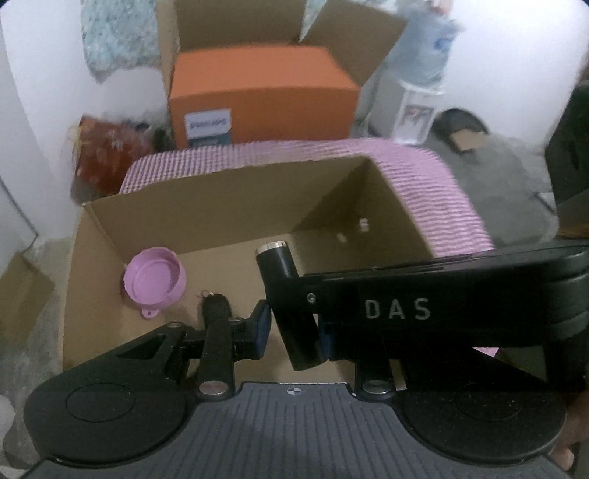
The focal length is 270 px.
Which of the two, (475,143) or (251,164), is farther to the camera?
(475,143)

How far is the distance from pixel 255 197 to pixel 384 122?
1.276 meters

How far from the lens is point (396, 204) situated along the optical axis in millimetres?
247

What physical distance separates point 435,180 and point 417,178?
0.039m

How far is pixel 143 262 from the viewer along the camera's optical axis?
0.897ft

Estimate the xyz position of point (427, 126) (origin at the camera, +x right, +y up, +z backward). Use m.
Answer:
(0.706, 0.642, -1.293)

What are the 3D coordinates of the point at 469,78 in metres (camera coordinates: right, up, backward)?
(1.108, 1.074, -1.291)

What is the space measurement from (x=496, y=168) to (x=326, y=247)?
1.751m

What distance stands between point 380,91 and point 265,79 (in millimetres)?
1003

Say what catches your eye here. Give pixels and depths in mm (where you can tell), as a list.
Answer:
- orange carton (264, 95): 501 mm
- lilac round cup (154, 282): 269 mm
- open brown box (206, 217): 279 mm
- ring (218, 307)
- pink checked cloth (434, 184): 432 mm

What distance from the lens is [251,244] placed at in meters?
0.326

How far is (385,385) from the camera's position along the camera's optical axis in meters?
0.064

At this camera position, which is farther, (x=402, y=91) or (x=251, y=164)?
(x=402, y=91)

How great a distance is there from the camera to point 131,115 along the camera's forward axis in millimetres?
1053

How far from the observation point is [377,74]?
1.213m

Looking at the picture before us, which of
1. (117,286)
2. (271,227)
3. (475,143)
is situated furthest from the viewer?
(475,143)

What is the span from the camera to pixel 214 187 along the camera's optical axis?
0.253 metres

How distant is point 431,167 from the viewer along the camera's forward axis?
45.9 centimetres
